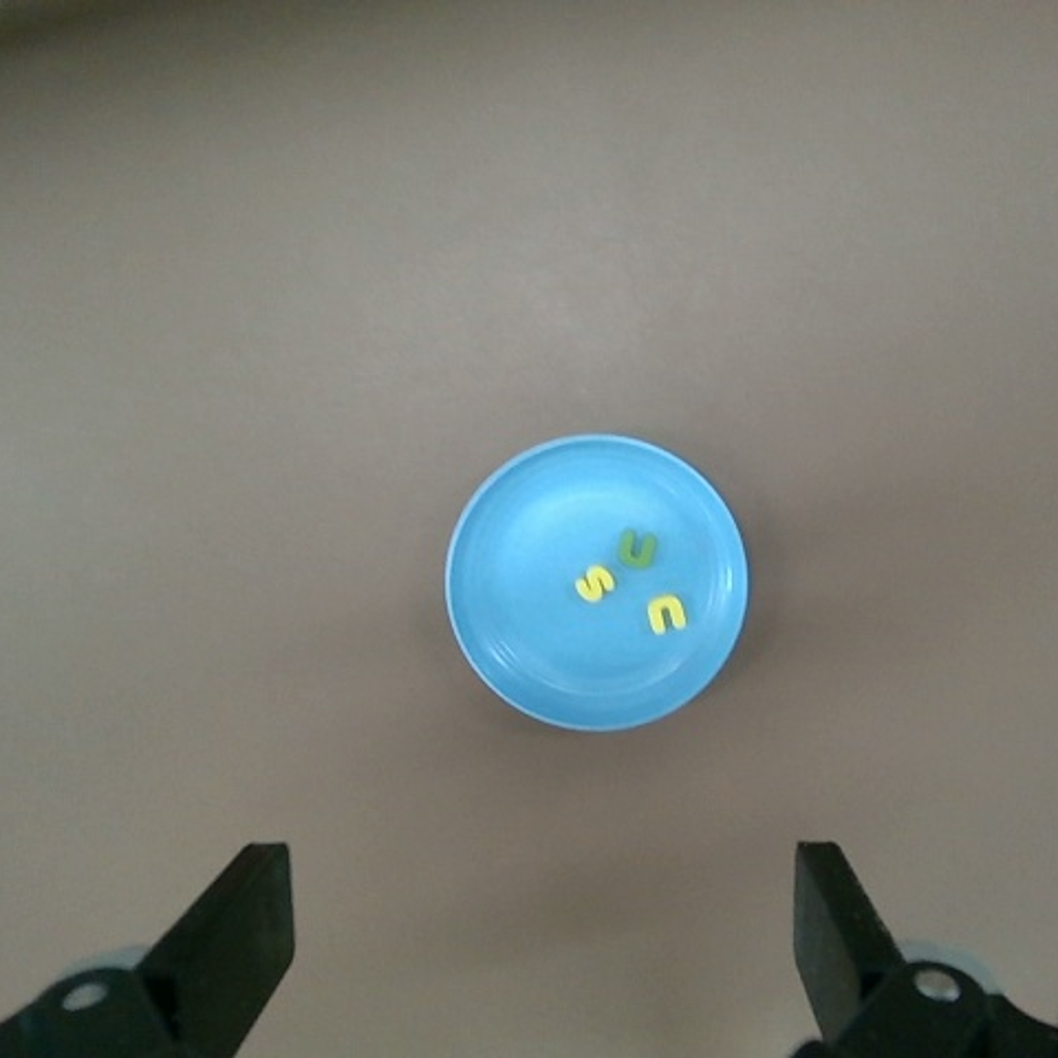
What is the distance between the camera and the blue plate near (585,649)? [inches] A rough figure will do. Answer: ~23 in.
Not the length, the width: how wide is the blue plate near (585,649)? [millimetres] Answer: ~196 mm.
